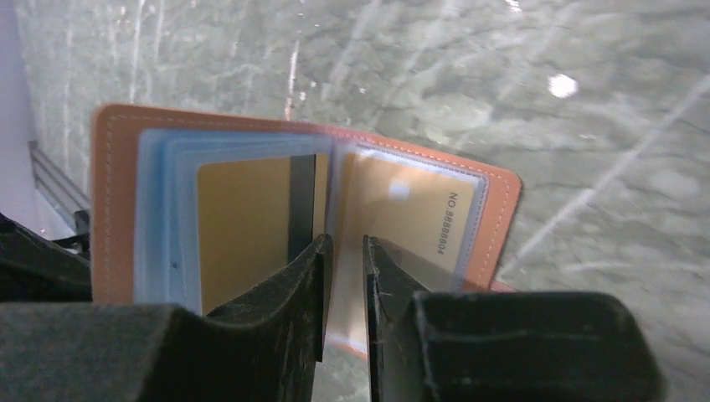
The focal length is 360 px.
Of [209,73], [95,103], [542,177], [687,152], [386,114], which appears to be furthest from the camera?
[95,103]

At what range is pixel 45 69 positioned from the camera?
41.7 cm

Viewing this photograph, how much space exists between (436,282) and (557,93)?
0.262 feet

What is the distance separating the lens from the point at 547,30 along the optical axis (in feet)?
0.356

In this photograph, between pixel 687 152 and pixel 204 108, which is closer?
pixel 687 152

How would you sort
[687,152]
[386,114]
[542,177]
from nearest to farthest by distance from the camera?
[687,152] → [542,177] → [386,114]

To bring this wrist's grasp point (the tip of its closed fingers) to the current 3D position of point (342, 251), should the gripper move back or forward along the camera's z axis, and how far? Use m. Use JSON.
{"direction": "forward", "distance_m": 0.023}

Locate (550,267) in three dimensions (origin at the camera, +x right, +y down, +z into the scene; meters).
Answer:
(0.064, 0.023, 0.122)

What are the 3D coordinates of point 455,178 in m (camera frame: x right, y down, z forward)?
(0.035, -0.008, 0.134)

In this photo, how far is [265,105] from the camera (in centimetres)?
19.3

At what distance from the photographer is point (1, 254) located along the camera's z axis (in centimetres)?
10.3

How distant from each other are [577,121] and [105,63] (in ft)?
1.196

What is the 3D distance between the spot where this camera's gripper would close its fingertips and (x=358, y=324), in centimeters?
5.2

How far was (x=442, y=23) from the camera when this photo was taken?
0.127 metres

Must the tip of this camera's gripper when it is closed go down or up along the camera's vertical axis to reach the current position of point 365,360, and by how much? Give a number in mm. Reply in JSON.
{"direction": "down", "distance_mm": 64}

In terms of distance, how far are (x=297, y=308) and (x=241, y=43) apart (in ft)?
0.541

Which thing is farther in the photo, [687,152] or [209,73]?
[209,73]

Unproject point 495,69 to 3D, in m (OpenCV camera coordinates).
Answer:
(0.044, -0.043, 0.120)

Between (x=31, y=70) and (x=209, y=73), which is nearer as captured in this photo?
(x=209, y=73)

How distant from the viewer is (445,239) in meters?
0.140

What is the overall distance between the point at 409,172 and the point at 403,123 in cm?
2.0

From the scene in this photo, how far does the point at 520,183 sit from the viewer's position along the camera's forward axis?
4.80 inches

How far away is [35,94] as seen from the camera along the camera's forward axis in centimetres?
46.2

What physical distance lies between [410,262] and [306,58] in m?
0.105

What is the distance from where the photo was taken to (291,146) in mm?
133

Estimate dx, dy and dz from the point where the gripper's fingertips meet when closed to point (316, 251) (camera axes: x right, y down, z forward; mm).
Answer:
(-9, -1, -27)

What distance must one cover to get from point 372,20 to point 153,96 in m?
0.202
